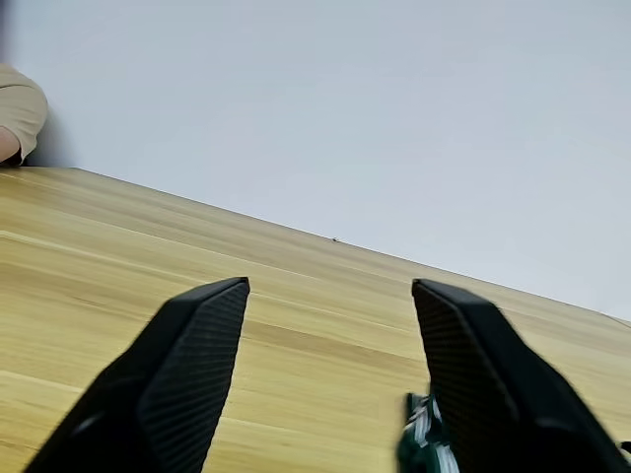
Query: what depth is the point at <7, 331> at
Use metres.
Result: ~0.219 m
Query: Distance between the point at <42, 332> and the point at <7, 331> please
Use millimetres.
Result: ~22 mm
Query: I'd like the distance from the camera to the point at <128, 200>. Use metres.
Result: ~0.605 m
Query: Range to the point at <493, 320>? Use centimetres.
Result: ~6.6 cm
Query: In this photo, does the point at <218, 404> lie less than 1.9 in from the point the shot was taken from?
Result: nope
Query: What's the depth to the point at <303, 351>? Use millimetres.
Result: ~311 mm
